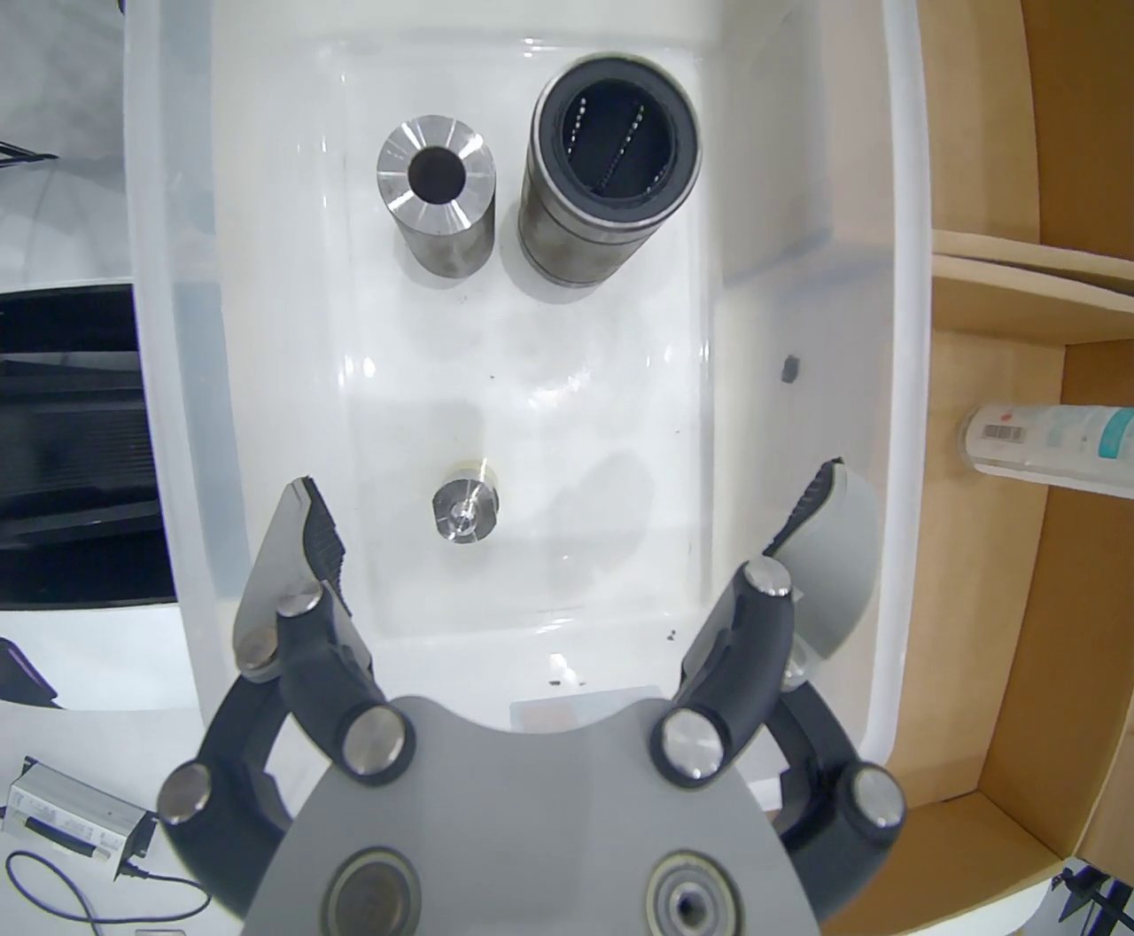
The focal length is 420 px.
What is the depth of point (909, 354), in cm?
10.9
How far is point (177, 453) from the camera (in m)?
0.090
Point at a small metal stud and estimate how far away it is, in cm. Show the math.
Location: (465, 510)
Endpoints: (454, 472), (476, 542)
Size in the image = √((476 − 454)² + (542 − 472)²) = 73 px
Actual size ≈ 2.6 cm
Depth = focal length × actual size ÷ size in the image = 420 × 2.6 ÷ 73 = 15.0 cm
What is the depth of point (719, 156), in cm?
18.3
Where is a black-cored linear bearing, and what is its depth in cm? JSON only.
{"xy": [612, 167], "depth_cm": 15.2}
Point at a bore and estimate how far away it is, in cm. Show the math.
Location: (436, 193)
Endpoints: (417, 195), (457, 155)
Size in the image = √((457 − 417)² + (195 − 155)²) = 57 px
Actual size ≈ 1.8 cm
Depth = focal length × actual size ÷ size in the image = 420 × 1.8 ÷ 57 = 13.3 cm
